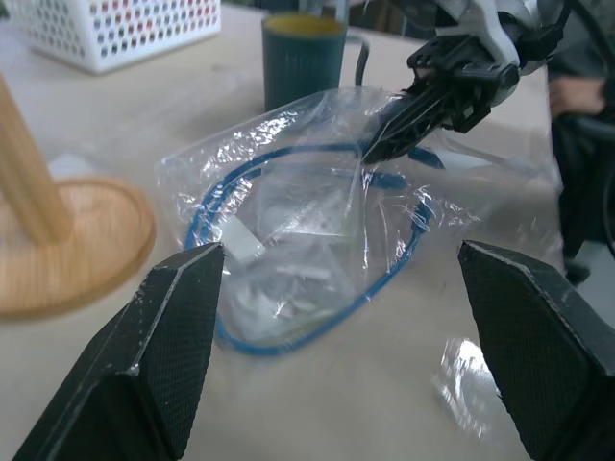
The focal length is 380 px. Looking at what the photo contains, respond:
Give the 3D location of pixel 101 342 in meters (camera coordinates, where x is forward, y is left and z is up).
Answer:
(0.062, 0.034, -0.018)

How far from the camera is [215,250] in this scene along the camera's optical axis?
9.8 centimetres

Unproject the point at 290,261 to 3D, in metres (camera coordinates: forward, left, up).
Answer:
(0.240, 0.011, -0.019)

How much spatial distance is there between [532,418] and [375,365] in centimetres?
12.8

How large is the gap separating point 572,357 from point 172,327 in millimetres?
67

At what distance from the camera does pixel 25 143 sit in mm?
207

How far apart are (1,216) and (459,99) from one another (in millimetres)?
309

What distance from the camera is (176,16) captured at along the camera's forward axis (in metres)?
0.517

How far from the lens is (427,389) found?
18.6 centimetres

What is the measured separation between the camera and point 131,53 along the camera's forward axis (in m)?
0.480

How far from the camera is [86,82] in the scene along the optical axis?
1.416 ft

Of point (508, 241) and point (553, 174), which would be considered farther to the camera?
point (553, 174)

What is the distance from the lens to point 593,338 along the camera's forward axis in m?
0.060

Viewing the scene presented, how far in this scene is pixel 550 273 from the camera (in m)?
0.074

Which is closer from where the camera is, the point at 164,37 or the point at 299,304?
the point at 299,304

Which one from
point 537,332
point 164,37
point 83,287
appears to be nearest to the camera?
point 537,332

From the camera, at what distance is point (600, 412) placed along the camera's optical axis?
0.191ft

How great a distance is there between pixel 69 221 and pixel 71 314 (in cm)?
6.7

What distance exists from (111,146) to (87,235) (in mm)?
121

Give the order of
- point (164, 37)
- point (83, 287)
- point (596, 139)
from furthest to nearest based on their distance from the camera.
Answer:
point (596, 139) → point (164, 37) → point (83, 287)

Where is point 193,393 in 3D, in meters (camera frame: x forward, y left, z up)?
(0.075, 0.023, -0.032)

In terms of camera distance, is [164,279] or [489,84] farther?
[489,84]

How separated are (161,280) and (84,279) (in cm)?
18.3
